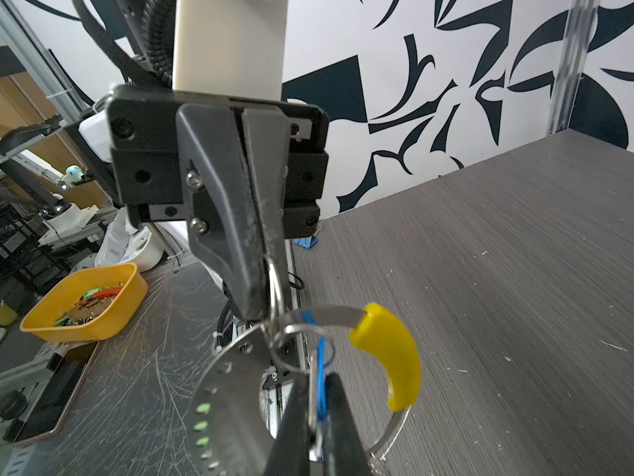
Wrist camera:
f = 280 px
### to reach the curved yellow sleeve do the jaws go right? Answer yes or no.
yes

### How far ahead of the fingertips, along the approach axis, is the curved yellow sleeve?
~0.6 in

